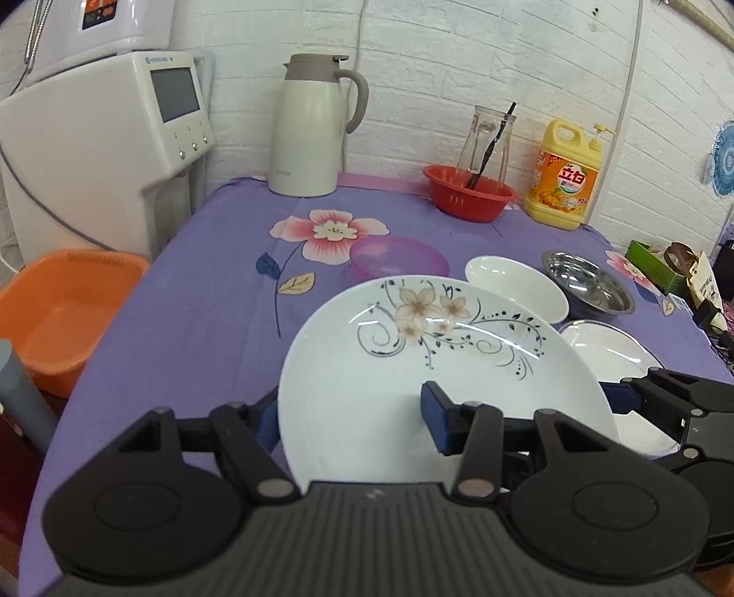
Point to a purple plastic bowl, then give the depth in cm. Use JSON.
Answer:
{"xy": [399, 257], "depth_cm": 37.7}

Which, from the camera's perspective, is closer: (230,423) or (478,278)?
(230,423)

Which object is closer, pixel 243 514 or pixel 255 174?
pixel 243 514

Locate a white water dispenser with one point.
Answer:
(106, 143)

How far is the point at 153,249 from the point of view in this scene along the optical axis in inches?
20.19

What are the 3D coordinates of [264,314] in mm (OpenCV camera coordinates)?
(-106, 8, 308)

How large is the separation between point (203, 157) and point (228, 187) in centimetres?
13.7

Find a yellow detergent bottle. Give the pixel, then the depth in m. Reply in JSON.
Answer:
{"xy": [567, 177], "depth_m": 0.612}

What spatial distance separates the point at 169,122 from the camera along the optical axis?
0.412m

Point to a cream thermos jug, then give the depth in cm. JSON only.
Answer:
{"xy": [312, 124], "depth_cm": 50.3}

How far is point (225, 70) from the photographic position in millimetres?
517

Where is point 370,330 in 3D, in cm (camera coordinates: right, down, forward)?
(-0.4, 1.3, 18.0)

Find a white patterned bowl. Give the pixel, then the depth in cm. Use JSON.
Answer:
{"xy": [514, 287], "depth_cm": 36.4}

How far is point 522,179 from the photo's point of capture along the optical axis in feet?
2.394

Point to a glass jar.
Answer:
(483,149)

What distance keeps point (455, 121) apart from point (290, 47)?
377 mm

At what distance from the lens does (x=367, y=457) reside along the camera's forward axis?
5.39 inches

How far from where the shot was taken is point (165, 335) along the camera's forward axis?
26.1cm

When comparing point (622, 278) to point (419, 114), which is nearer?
point (622, 278)

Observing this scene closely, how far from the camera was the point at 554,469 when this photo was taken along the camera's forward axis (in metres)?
0.061

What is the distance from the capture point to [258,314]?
0.306 meters

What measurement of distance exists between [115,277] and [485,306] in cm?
60.1

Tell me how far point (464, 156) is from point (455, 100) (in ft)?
0.558
